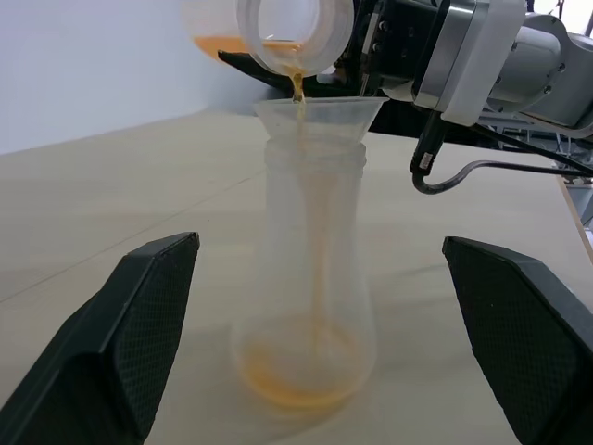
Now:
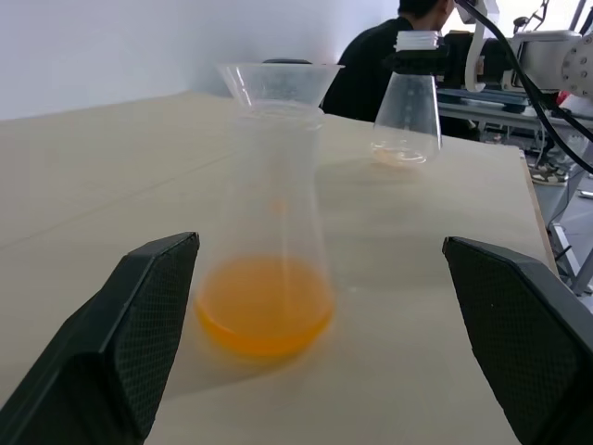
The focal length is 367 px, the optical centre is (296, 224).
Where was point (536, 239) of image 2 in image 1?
[575, 259]
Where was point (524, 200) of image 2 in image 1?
[559, 215]
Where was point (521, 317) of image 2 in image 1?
on the gripper
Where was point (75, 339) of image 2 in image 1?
on the gripper
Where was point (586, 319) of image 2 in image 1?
on the gripper
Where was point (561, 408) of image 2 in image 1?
on the gripper
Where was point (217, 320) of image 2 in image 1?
[255, 364]
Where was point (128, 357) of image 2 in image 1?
on the gripper
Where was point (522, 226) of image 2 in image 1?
[558, 245]
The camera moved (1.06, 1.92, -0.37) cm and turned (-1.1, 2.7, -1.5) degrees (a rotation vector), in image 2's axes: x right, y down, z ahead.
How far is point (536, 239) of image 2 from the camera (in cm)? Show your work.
In image 1: (575, 259)
Lens distortion: small
Without the rotation = (575, 259) rotated by (1.1, -2.7, 1.5) degrees = (547, 258)
Disparity in y = 258 - 239 = 19 px
Pixels from centre = 258 - 224 = 34 px
Depth = (focal length * move down - pixels from centre * move ahead) / disparity = (367 * 1.92 - 34 * (-0.37)) / 19 = (704.64 - (-12.58)) / 19 = 717.22 / 19 = 37.7 cm
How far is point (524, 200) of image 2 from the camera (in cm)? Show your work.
In image 1: (559, 215)
Lens distortion: small
Without the rotation = (559, 215) rotated by (1.1, -2.7, 1.5) degrees = (534, 215)
Disparity in y = 215 - 200 = 15 px
Pixels from centre = 215 - 224 = -9 px
Depth = (focal length * move down - pixels from centre * move ahead) / disparity = (367 * 1.92 - (-9) * (-0.37)) / 15 = (704.64 - 3.33) / 15 = 701.31 / 15 = 46.8 cm
